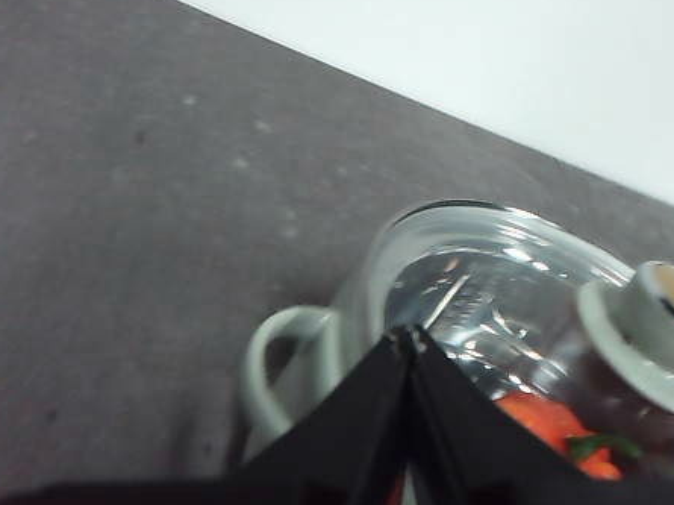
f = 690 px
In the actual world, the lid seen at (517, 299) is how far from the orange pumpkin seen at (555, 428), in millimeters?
Roughly 70 mm.
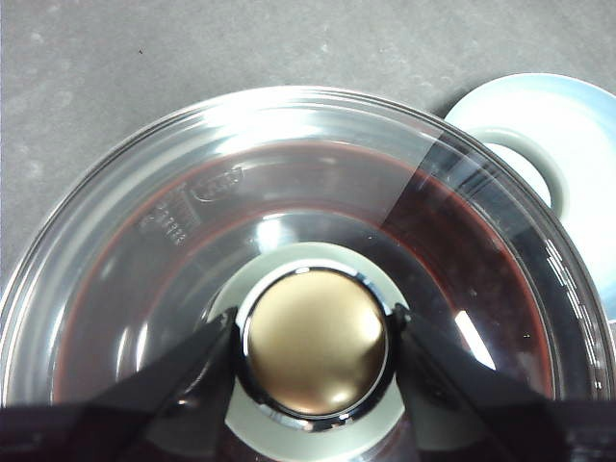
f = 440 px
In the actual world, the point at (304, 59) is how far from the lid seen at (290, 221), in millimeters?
Roughly 209 mm.
